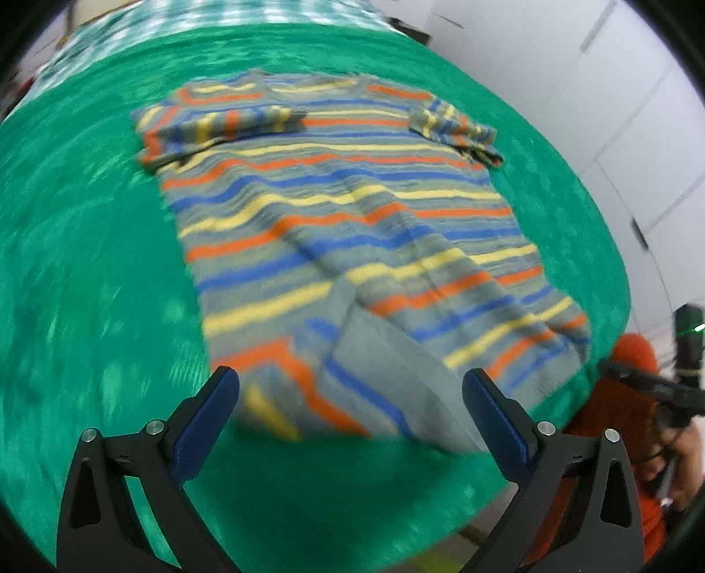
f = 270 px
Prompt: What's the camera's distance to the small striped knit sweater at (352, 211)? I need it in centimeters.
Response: Roughly 20.9 cm.

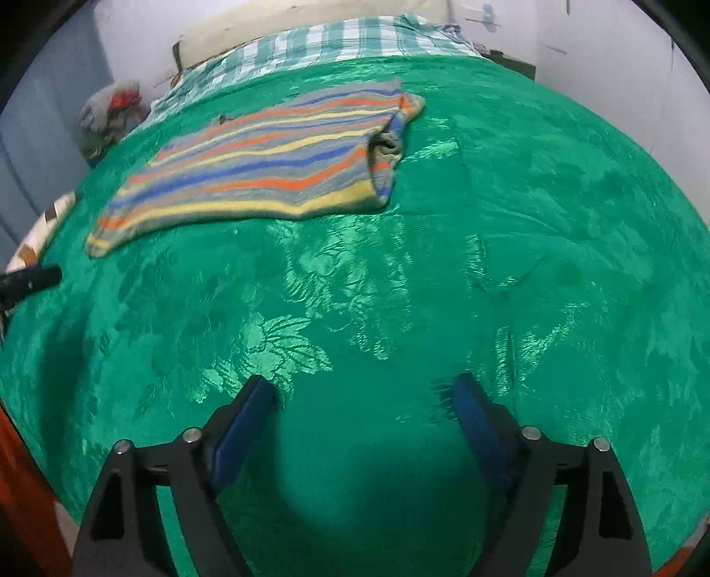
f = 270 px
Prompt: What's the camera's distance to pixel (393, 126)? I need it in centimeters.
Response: Roughly 21.1 cm.

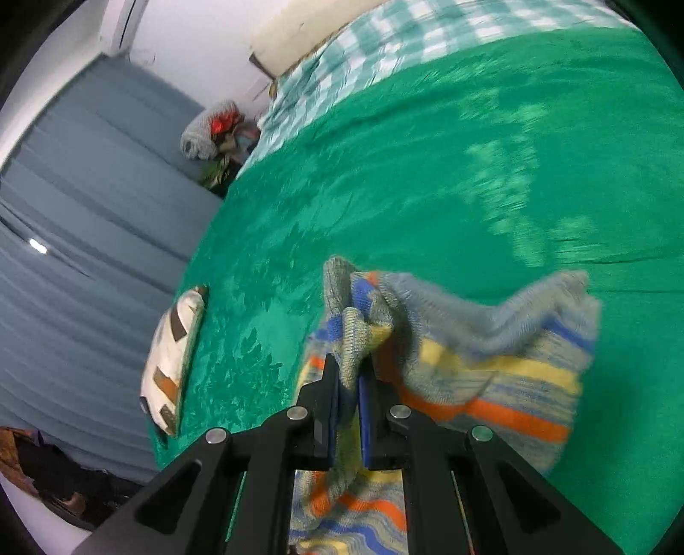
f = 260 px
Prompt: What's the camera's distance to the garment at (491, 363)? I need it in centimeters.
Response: Roughly 13.7 cm.

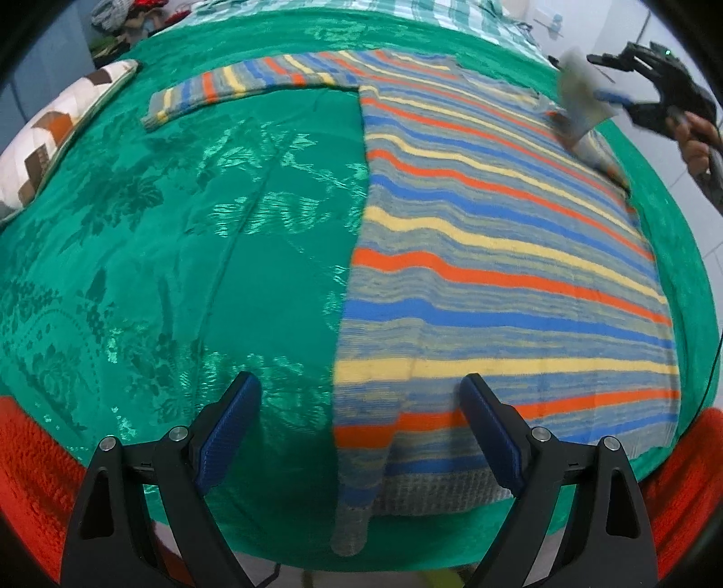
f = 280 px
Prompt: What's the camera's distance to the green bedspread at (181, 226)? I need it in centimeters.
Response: Roughly 13.6 cm.

